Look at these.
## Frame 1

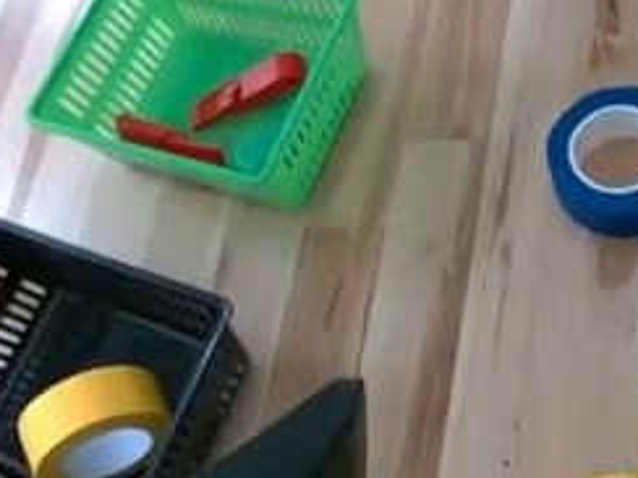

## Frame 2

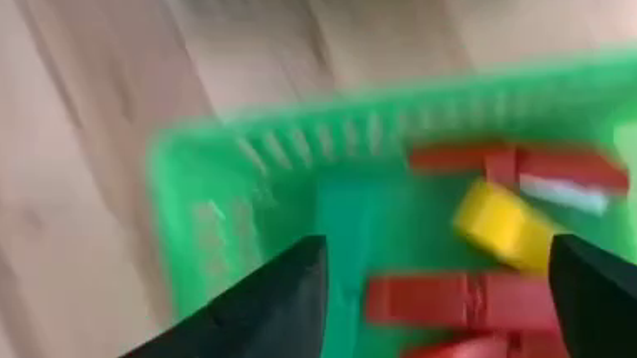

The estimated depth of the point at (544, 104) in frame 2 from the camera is 14.6 cm.
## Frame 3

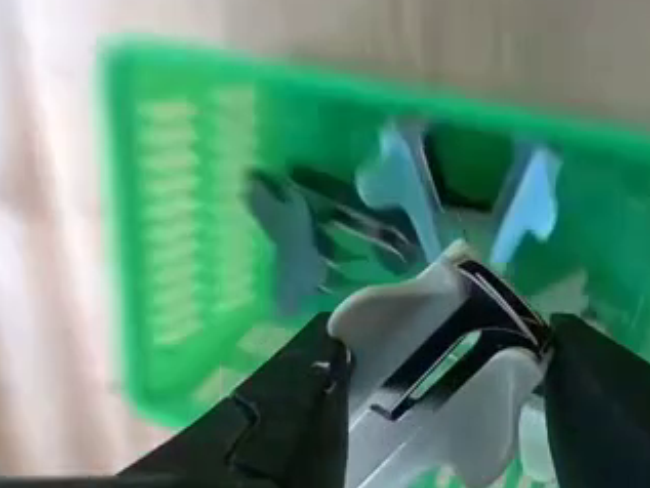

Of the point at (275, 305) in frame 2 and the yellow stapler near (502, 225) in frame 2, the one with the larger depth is the yellow stapler near (502, 225) in frame 2.
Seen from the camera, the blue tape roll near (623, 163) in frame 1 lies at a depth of 37.1 cm.
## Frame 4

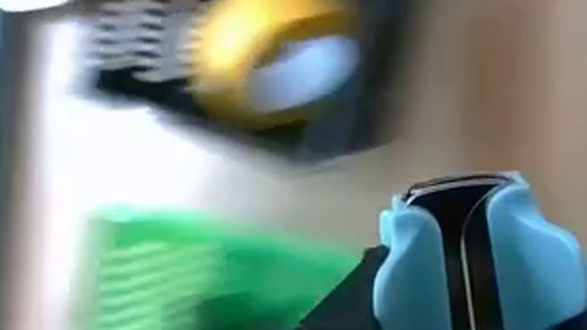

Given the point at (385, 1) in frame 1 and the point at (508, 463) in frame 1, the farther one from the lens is the point at (385, 1) in frame 1.
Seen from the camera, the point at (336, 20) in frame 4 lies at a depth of 23.6 cm.
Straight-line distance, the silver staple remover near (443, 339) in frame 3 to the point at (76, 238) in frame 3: 21.2 cm.
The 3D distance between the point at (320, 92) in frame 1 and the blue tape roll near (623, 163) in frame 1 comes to 14.6 cm.
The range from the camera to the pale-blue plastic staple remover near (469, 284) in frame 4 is 8.0 cm.
